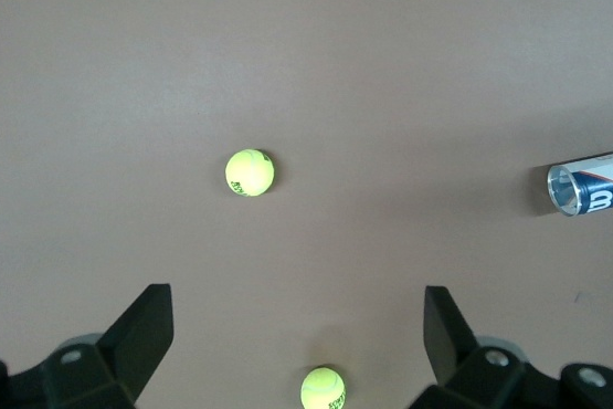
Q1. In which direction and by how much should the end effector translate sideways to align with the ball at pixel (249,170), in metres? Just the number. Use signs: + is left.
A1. +0.10

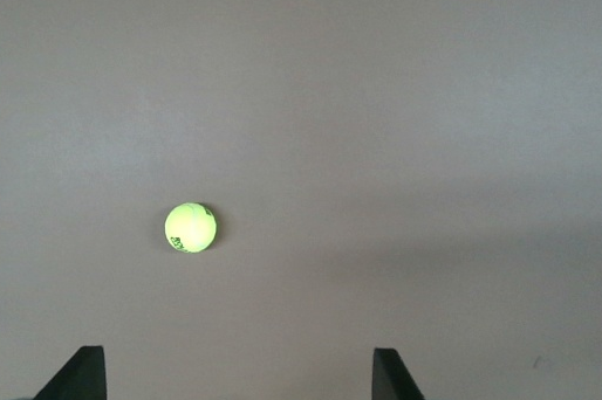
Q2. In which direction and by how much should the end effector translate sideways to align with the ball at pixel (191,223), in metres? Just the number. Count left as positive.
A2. +0.09

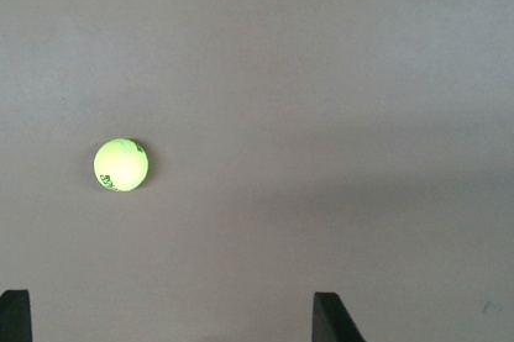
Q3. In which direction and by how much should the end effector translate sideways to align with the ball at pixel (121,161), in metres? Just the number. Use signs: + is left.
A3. +0.09

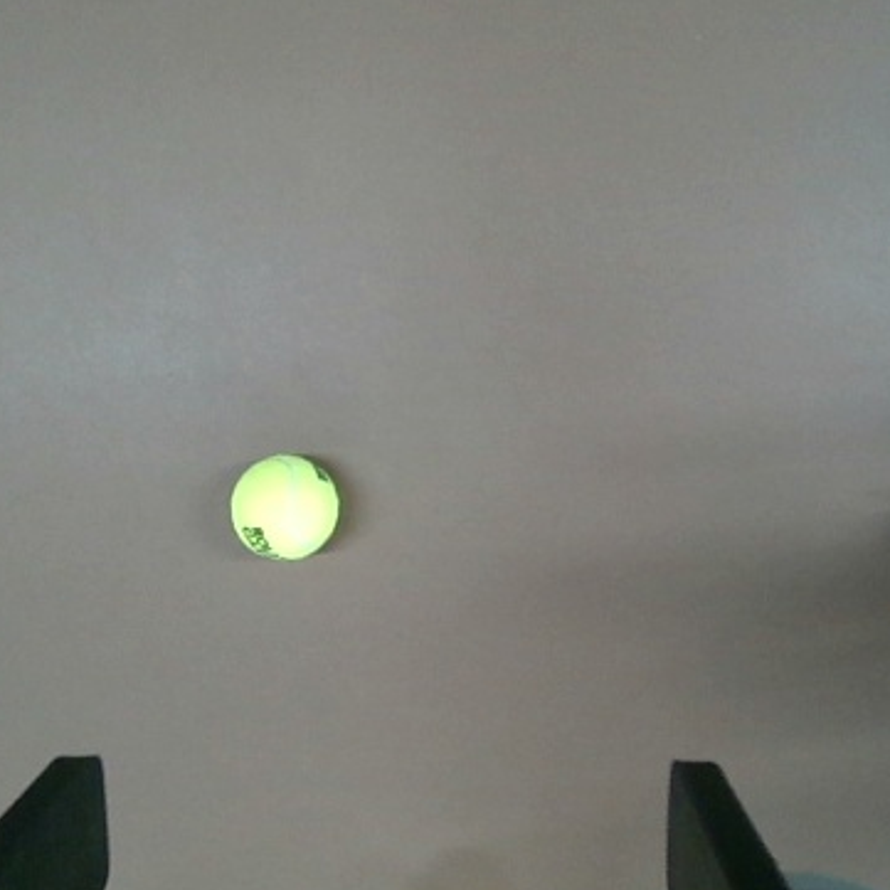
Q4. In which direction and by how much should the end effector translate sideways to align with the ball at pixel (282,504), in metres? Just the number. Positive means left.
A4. +0.09

